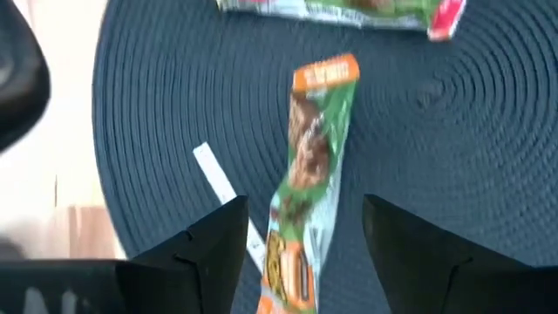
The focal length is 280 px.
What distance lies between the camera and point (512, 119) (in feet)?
0.479

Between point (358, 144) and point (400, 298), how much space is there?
8.7 centimetres

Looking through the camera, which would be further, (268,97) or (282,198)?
(268,97)

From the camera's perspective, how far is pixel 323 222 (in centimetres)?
13.4

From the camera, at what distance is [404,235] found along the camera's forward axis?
0.076m

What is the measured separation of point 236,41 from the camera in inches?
6.23

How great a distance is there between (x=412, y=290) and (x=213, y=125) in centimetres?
12.3

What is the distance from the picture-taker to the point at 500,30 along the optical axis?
0.149 metres

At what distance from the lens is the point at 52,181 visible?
0.166m

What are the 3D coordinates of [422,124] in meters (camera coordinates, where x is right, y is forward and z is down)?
(0.075, 0.149, -0.019)

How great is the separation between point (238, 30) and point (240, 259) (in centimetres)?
12.4

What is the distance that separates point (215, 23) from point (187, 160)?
0.079 metres

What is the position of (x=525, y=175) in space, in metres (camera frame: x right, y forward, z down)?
(0.126, 0.144, 0.008)

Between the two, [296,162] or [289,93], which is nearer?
[296,162]

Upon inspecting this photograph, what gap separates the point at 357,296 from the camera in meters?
0.149

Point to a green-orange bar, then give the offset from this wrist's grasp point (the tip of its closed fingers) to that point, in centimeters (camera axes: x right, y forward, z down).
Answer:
[304,174], offset (0.1, 2.1, -1.2)

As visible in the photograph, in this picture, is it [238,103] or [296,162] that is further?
[238,103]

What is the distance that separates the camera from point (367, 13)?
14.4cm
